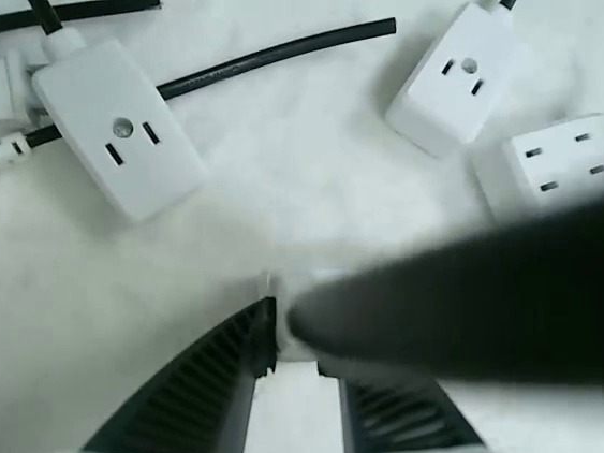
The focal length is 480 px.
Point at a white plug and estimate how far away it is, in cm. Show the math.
Location: (442, 107)
Edge pixels: (427, 53), (498, 101)
Size in pixels = sqrt((498 - 427)^2 + (101 - 53)^2) = 86 px
True size ≈ 2.9 cm
Distance = focal length * true size / size in pixels = 480 * 2.9 / 86 = 16.2 cm
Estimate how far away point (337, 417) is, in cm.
15.5
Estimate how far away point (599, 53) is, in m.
0.20
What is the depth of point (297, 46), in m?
0.17
